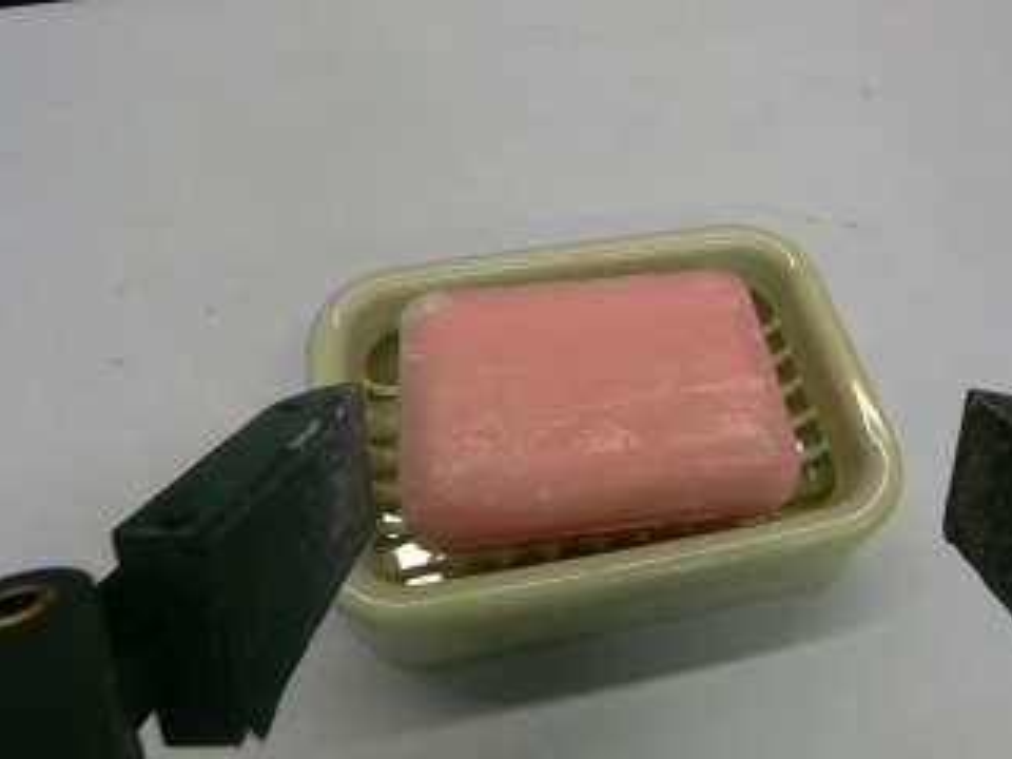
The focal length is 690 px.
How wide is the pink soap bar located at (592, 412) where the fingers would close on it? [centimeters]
5.2 cm
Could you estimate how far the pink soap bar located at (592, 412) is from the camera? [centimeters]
13.2 cm
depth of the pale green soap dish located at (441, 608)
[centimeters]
12.5 cm
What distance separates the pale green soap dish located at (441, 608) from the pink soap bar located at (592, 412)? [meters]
0.046 m
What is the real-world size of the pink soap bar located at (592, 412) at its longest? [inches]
2.9 in
